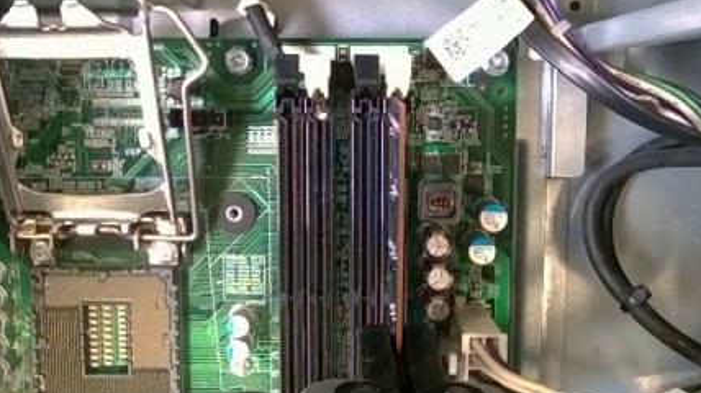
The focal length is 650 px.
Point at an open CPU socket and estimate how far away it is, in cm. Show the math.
Position in the image: (107, 333)
Opposite edges: (36, 338), (176, 338)
Size in pixels = 176 - 36 = 140 px
True size ~ 4.1 cm
Distance = focal length * true size / size in pixels = 650 * 4.1 / 140 = 19.0 cm
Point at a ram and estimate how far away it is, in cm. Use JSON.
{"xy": [395, 239], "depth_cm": 16.9}
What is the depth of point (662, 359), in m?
0.21
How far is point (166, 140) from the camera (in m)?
0.17
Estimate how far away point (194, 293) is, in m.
0.19
